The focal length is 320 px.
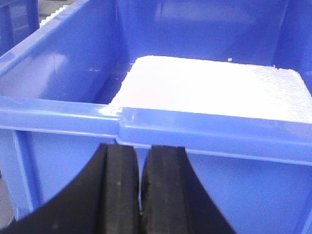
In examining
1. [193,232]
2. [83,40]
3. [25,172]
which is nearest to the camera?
[193,232]

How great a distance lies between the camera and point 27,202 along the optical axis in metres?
0.260

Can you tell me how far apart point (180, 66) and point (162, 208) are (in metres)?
0.422

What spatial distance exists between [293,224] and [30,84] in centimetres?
23.6

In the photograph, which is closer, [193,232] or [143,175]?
[193,232]

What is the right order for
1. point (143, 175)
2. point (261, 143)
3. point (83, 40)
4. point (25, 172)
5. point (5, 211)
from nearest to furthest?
point (143, 175), point (261, 143), point (25, 172), point (5, 211), point (83, 40)

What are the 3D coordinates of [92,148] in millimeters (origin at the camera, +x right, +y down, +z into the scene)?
(-43, 21, 217)

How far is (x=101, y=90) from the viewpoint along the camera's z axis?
0.555 meters

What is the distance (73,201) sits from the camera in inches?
3.19

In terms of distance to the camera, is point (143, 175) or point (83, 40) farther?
point (83, 40)

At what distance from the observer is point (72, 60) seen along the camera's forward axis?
38.5cm

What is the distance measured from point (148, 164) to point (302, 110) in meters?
0.338

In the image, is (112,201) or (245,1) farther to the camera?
(245,1)

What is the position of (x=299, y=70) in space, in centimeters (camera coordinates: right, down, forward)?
(22.0, -7.3, 51.4)

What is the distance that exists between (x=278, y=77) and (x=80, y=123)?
36.3 cm

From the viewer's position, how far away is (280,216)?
0.801 feet

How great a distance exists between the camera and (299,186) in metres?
0.224

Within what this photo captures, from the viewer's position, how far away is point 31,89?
0.919 ft

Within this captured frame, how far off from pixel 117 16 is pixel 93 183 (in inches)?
22.67

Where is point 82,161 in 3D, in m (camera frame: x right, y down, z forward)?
(-0.052, 0.032, 0.229)

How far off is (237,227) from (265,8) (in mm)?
463

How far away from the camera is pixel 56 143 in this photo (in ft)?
0.713

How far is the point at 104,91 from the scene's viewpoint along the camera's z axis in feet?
1.831
